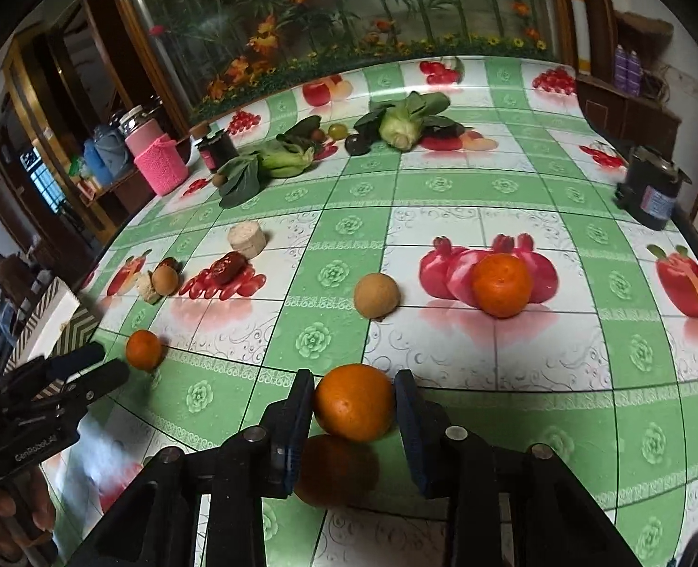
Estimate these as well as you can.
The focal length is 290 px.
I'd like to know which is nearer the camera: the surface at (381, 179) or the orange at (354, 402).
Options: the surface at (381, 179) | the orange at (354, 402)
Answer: the orange at (354, 402)
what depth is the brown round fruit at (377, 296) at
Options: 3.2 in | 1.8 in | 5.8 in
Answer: 5.8 in
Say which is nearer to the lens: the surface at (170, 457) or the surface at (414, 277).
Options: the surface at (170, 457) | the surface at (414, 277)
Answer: the surface at (170, 457)
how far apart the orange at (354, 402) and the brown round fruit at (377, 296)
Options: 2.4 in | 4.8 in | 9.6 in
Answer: 2.4 in
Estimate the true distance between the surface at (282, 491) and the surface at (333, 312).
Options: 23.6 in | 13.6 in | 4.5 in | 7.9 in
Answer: 4.5 in
